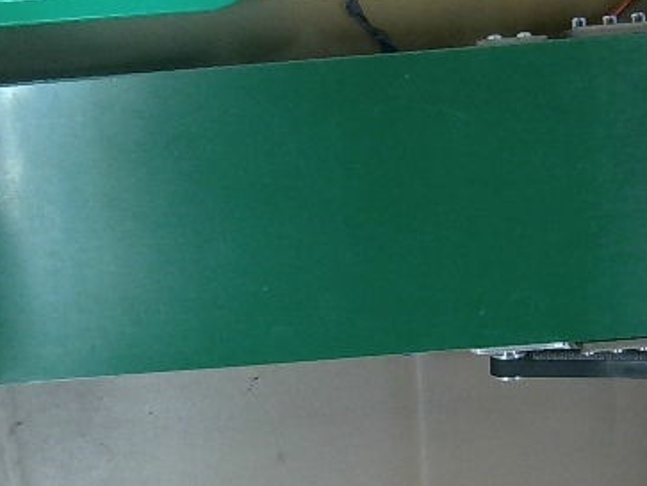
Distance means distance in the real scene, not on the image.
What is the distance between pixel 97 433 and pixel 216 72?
0.789ft

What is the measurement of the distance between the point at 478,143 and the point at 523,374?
0.440ft

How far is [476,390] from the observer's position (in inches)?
19.41

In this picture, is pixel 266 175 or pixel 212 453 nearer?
pixel 266 175

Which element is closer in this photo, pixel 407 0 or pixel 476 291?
pixel 476 291

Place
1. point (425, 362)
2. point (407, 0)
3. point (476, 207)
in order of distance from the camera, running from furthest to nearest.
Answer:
point (425, 362)
point (407, 0)
point (476, 207)

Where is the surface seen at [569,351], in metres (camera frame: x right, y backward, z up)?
(0.131, -0.430, -0.058)

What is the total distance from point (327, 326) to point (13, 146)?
175 mm

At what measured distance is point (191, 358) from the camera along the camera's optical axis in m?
0.420

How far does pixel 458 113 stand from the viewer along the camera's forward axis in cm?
39.8

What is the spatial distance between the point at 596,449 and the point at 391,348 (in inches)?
6.82

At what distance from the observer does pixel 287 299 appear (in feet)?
1.357

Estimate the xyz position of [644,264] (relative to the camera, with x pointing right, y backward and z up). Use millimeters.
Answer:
(161, -404, -11)

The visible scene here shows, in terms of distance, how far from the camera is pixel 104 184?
0.409 meters

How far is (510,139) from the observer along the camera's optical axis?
1.308ft

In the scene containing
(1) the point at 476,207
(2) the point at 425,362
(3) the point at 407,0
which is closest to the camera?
(1) the point at 476,207

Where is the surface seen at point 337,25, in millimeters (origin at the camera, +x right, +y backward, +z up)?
(8, -465, 121)

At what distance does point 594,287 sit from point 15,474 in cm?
36.2

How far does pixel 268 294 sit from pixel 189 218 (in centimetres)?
5.4

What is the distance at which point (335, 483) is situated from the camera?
0.505 m

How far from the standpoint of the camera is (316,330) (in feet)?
1.362

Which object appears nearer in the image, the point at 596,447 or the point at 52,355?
the point at 52,355

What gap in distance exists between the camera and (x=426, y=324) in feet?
1.354
